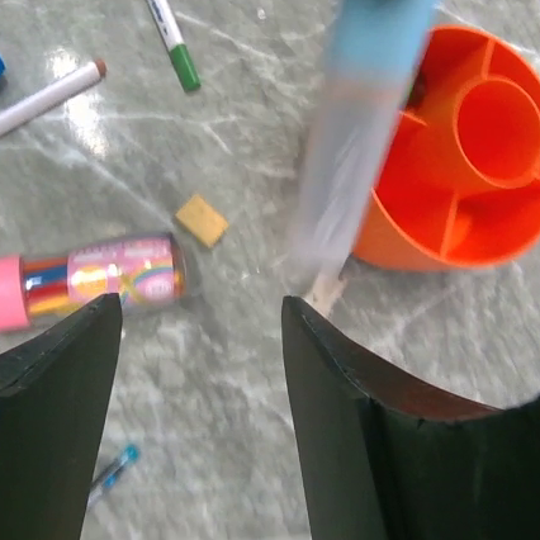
<question>0.91 cm: is the tan eraser wider than that?
(1) Yes
(2) No</question>
<answer>1</answer>
<question>If you measured the tan eraser with a tape, what would you get along its longest side?
(1) 6.8 cm
(2) 3.2 cm
(3) 4.7 cm</question>
<answer>2</answer>
<question>For the blue pen and the pink tube, which is farther from the camera?
(1) the pink tube
(2) the blue pen</question>
<answer>1</answer>
